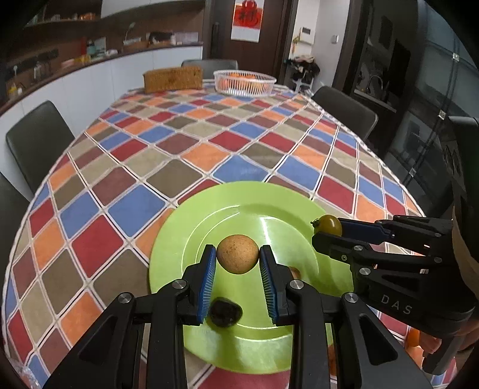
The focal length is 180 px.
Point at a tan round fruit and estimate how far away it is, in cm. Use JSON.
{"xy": [236, 253], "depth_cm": 11.1}
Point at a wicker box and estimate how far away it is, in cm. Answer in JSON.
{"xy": [187, 77], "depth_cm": 61.4}
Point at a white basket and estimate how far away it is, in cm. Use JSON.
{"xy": [258, 87], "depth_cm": 61.6}
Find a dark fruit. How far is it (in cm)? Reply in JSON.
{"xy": [225, 312], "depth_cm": 12.8}
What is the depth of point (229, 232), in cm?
20.5
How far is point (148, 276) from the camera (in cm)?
16.5
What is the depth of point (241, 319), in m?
0.14
